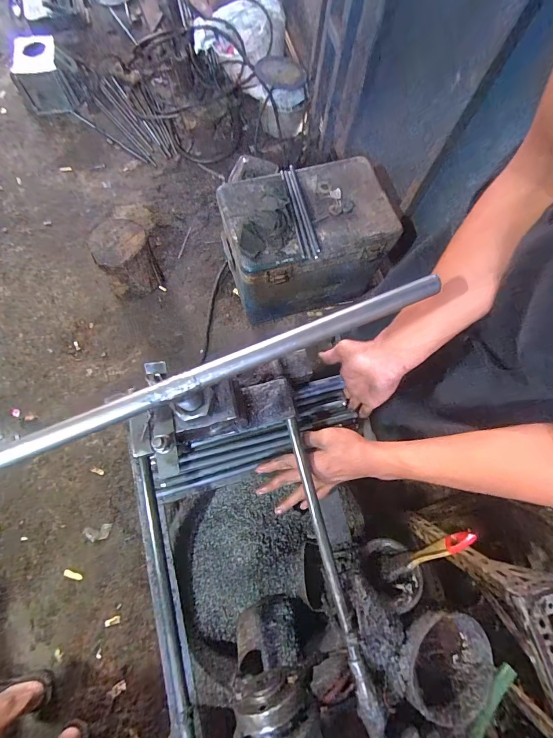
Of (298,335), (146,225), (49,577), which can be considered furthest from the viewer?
(146,225)

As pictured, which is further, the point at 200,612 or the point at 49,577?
the point at 49,577

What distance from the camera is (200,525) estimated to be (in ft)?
3.097

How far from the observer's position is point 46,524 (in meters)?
1.075

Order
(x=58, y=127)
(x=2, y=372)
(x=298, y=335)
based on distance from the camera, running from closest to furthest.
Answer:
(x=298, y=335), (x=2, y=372), (x=58, y=127)

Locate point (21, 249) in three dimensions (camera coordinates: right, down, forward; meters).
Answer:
(-1.031, -0.484, 1.368)

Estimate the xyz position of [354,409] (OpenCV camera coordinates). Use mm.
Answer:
(124, 64, 541)

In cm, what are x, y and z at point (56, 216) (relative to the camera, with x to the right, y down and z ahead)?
(-93.0, -64.4, 142.8)

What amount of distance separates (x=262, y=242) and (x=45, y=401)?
936 millimetres

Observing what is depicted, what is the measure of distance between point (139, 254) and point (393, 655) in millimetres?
1207

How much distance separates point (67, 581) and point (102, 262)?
100.2 cm

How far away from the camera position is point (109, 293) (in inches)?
50.97

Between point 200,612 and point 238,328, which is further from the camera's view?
point 238,328

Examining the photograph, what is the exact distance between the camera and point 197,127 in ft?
5.108

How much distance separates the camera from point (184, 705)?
1.260 ft

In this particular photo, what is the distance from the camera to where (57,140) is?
153.7 centimetres

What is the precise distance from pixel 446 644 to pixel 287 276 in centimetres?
87.2

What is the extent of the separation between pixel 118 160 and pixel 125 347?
882 millimetres

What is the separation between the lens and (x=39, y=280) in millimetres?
1327

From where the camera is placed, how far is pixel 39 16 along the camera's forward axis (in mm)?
1775

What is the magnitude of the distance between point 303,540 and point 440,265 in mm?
846

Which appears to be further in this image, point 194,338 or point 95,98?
point 95,98

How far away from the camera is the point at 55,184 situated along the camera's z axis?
1478 millimetres
